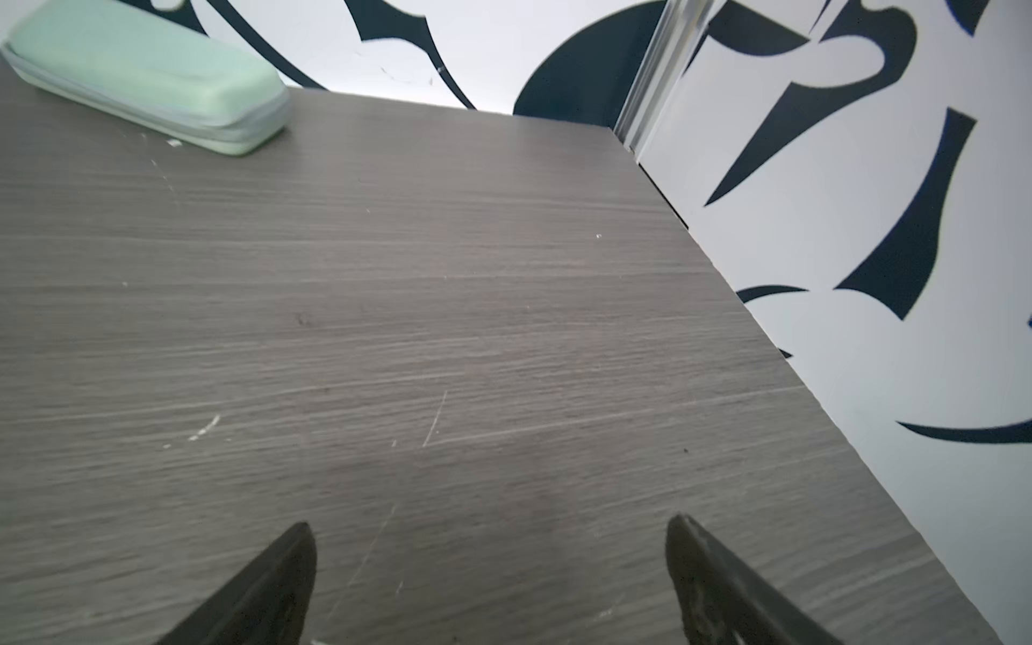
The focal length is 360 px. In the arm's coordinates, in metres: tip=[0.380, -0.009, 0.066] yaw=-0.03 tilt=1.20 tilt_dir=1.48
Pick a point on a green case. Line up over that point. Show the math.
Green case: pixel (151, 78)
Spot straight below the gripper: (484, 571)
Error right in the picture ≈ -0.225 m
Error up in the picture ≈ 0.228 m
Picture right, in the arm's axes = (cos(yaw), sin(yaw)) = (cos(-0.03), sin(-0.03)) = (1.000, -0.030)
Picture up, in the arm's axes = (-sin(yaw), cos(yaw)) = (0.030, 1.000)
Move = error right * picture right + error up * picture up = -0.225 * (1.000, -0.030) + 0.228 * (0.030, 1.000) = (-0.218, 0.235) m
Goal = tip + move = (0.380, -0.009) + (-0.218, 0.235) = (0.162, 0.226) m
Distance to move = sqrt((-0.218)^2 + 0.235^2) = 0.321 m
Lined up already (within 0.02 m)? 0.321 >= 0.02, so no
